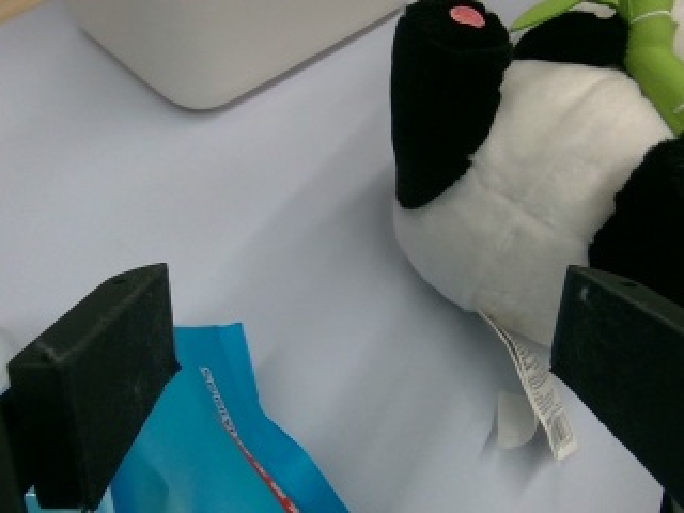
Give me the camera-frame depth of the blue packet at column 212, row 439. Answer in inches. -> 5.7 in
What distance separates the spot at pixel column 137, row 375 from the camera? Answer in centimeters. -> 8.0 cm
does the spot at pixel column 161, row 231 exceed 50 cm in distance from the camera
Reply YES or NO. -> NO
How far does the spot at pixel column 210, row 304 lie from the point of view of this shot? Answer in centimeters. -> 23.5 cm
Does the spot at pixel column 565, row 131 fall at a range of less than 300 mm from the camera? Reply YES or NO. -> YES
